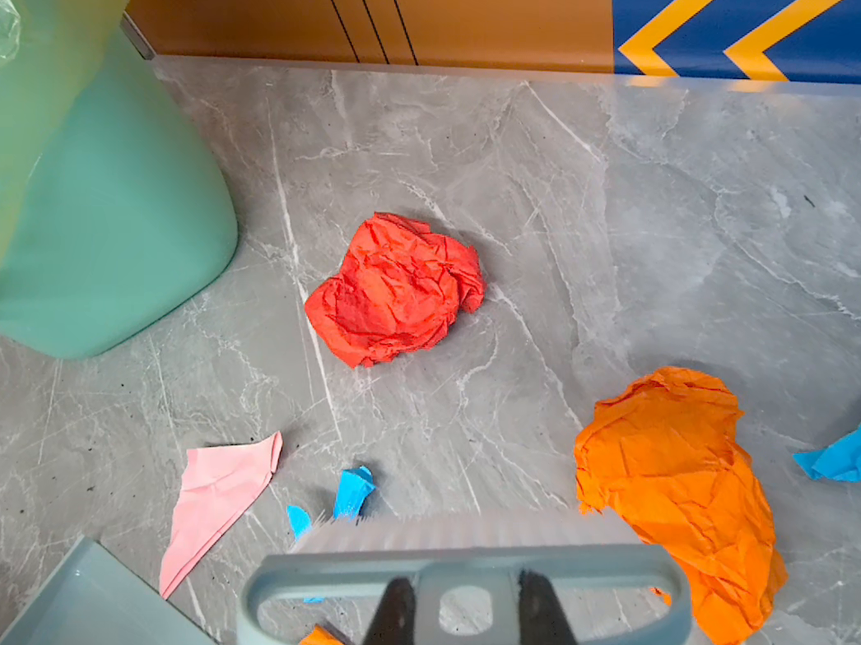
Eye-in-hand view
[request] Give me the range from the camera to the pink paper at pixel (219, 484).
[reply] 35.4 centimeters
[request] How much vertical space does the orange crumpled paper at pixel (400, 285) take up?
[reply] 3.4 centimeters
